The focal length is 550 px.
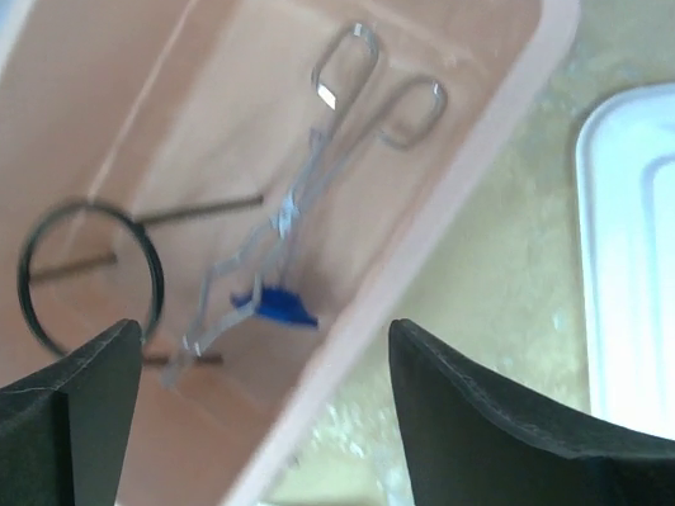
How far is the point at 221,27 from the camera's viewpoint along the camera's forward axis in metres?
0.349

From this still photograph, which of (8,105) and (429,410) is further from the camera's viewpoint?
(8,105)

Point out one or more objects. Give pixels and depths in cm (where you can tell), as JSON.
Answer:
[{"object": "black wire ring", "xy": [75, 265]}, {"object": "pink plastic tub", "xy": [439, 208], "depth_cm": 20.7}]

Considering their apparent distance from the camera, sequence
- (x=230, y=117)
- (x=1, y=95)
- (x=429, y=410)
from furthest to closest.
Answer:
(x=230, y=117) → (x=1, y=95) → (x=429, y=410)

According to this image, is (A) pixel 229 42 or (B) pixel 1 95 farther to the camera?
(A) pixel 229 42

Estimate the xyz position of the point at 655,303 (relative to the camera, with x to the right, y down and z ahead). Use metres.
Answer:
(0.169, 0.028, 0.316)

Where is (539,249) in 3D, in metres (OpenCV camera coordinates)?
(0.117, -0.002, 0.340)

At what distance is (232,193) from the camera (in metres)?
0.367

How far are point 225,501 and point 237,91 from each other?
0.254 metres

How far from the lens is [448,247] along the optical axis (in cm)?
34.8

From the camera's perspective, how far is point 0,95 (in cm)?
23.9

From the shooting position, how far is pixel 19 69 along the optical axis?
0.241 m

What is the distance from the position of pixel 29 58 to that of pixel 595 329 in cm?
32.9

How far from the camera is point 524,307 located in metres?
0.342

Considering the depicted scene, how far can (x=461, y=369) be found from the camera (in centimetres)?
10.8

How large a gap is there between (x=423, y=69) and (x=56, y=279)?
26.1cm

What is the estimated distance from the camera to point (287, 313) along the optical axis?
33.4 centimetres

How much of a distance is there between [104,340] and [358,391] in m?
0.260
